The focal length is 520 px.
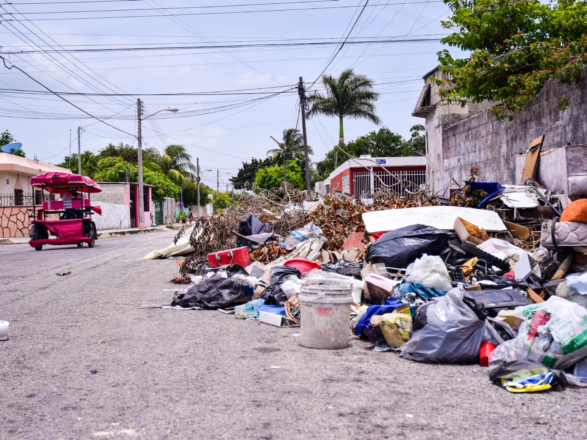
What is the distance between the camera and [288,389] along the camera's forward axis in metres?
3.37

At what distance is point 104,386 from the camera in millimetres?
3445

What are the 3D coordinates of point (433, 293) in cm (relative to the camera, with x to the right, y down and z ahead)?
(138, 73, 507)

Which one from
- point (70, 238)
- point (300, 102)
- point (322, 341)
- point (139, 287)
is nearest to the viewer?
point (322, 341)

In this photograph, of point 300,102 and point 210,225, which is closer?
point 210,225

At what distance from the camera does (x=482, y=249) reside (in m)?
6.58

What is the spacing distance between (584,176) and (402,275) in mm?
3248

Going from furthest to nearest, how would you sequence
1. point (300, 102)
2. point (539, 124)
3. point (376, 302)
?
point (300, 102)
point (539, 124)
point (376, 302)

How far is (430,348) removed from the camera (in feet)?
13.0

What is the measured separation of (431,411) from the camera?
298 cm

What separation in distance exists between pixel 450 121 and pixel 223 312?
36.1 ft

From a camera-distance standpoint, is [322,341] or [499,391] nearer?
[499,391]

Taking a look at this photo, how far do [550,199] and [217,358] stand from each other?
608 centimetres

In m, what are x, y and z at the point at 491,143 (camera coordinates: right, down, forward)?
(4.47, -1.72, 11.61)

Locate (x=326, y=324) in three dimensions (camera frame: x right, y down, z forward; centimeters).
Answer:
(28, 89, 441)

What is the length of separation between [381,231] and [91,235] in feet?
39.5

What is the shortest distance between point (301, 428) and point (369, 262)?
4006 millimetres

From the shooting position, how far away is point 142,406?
10.1 feet

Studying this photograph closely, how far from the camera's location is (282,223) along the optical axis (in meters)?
10.0

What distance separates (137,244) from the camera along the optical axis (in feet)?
61.0

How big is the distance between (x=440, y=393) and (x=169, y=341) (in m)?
2.48

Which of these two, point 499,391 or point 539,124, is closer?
point 499,391

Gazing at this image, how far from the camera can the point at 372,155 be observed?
46347 millimetres
